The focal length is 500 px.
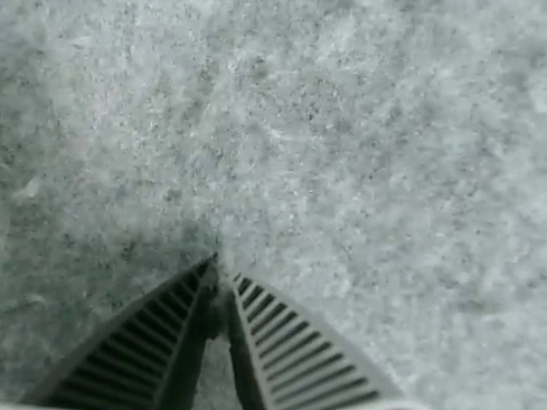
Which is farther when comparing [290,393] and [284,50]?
[284,50]

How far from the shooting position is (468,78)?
126 mm

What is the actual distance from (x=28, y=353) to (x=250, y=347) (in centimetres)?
7.3

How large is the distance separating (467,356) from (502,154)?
4.8 centimetres

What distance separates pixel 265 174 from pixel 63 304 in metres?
0.065

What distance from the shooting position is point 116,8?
136 mm

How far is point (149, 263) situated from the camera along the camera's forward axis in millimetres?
132

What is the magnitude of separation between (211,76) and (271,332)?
0.228 feet

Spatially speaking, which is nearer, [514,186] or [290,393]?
[290,393]

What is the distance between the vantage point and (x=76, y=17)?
13.7 cm

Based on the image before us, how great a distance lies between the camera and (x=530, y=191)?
123mm

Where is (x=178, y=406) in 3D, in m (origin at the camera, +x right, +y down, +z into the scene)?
(-0.018, 0.038, 0.096)

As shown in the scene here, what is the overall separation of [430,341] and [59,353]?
95 millimetres

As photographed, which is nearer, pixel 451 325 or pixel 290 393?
pixel 290 393

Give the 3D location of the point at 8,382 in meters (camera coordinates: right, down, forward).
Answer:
(-0.072, 0.048, 0.134)

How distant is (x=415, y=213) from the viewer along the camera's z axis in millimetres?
125

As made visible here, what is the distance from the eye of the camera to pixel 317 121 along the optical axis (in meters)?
0.129

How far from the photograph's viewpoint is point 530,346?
0.397 feet

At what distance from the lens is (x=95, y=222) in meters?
0.134

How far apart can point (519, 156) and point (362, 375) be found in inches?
2.74

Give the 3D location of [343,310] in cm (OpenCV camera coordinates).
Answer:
(1.7, 2.6, 12.6)
